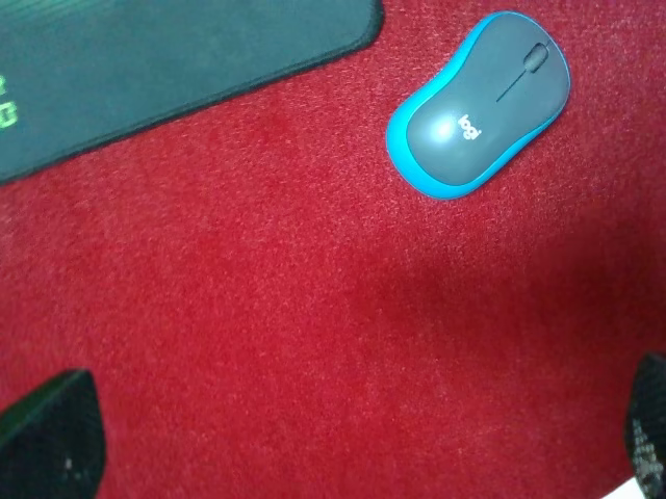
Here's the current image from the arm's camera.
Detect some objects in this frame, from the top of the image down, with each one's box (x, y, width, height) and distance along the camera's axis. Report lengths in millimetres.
black mouse pad: [0, 0, 383, 182]; 291 mm
blue and gray computer mouse: [386, 11, 184, 189]; 280 mm

